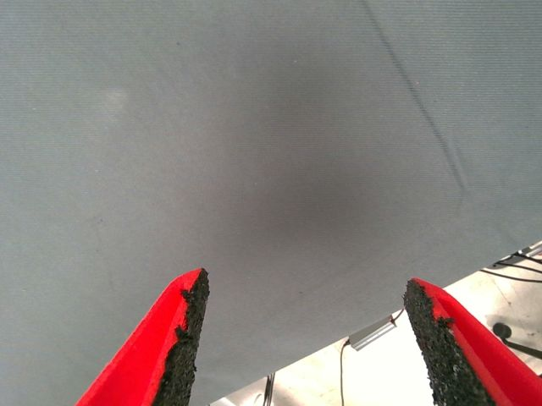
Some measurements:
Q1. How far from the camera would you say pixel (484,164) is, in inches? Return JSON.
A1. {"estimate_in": 7.6}

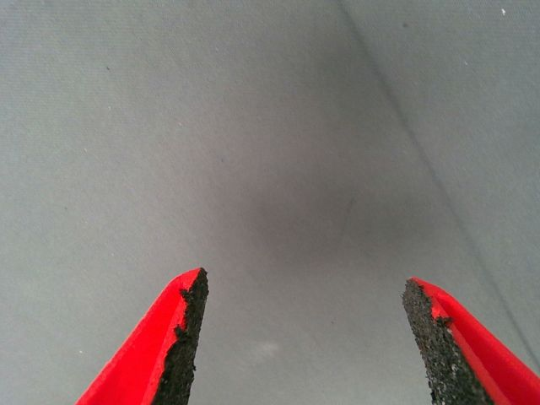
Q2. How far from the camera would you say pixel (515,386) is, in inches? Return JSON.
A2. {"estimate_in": 2.4}

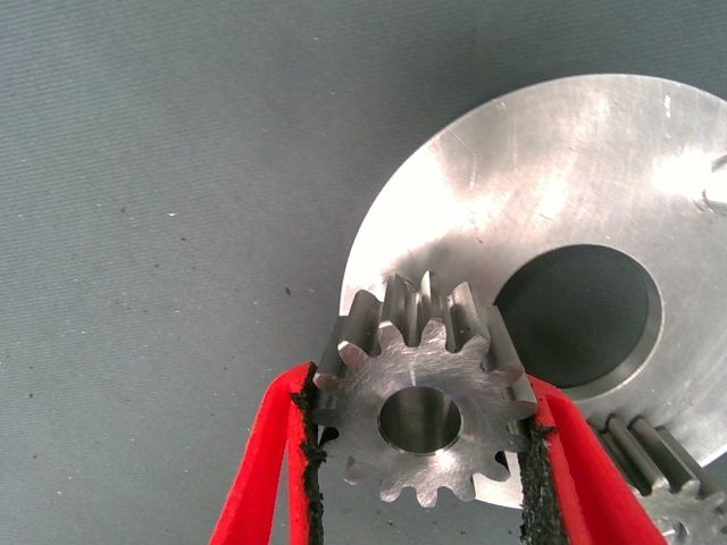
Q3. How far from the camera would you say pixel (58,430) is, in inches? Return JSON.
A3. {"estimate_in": 6.1}

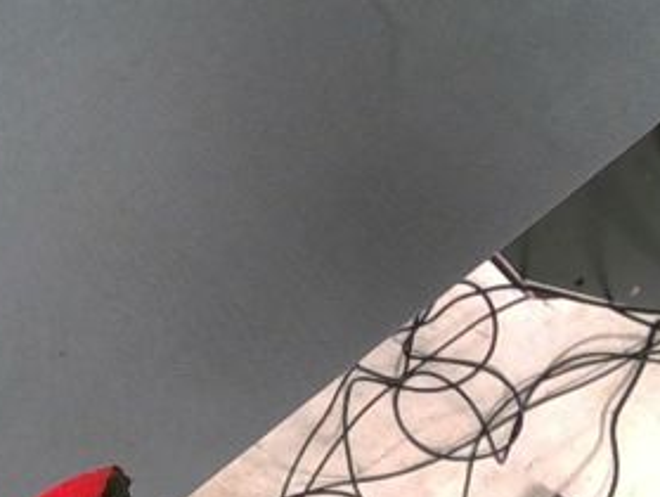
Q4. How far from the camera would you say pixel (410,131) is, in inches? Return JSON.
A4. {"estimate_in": 9.3}

